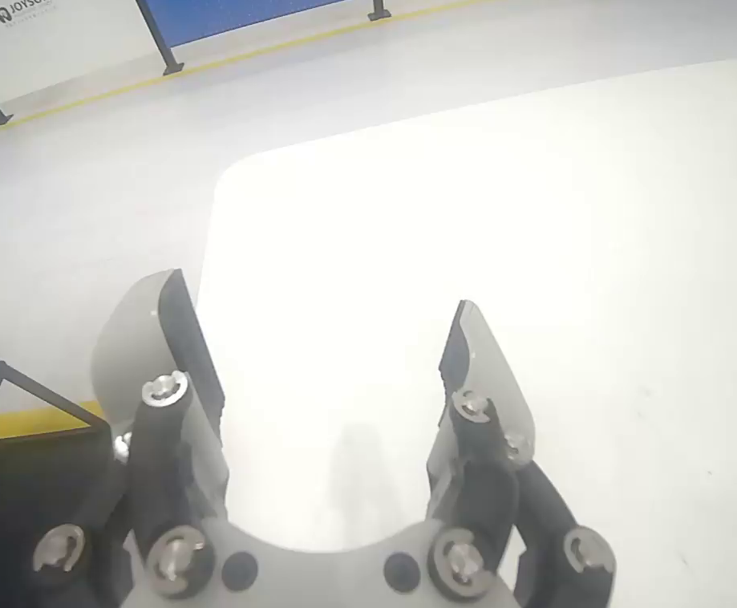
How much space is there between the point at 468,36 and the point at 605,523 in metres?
2.68

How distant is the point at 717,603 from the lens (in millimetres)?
177

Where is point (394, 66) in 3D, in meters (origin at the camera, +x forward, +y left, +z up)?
(2.165, -0.150, 1.337)

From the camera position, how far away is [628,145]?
1.263 feet

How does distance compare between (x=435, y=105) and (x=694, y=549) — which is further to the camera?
(x=435, y=105)

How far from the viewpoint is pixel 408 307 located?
0.30 meters

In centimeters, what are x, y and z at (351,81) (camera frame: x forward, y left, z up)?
(213.5, 9.2, 124.5)

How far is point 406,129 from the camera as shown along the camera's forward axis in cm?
44.5

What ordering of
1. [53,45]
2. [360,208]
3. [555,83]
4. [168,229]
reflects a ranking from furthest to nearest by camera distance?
[53,45] → [555,83] → [168,229] → [360,208]

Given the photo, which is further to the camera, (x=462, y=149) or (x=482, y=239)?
(x=462, y=149)

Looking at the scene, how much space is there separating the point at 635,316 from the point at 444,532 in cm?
27.0

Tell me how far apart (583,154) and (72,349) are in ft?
5.38

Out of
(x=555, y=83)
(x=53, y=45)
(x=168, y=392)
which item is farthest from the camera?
(x=53, y=45)

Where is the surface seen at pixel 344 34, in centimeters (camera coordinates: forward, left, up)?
(252.3, 15.6, 179.7)

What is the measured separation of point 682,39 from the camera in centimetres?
195.5

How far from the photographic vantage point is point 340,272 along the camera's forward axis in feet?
1.09

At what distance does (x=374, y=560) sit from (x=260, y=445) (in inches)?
8.14

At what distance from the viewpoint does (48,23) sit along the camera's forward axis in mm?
2207

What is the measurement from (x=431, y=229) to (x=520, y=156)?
13.1 cm

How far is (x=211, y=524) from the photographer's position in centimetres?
6.4

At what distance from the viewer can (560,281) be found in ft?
0.98

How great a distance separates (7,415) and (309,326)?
4.609 ft

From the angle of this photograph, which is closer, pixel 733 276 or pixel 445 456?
pixel 445 456
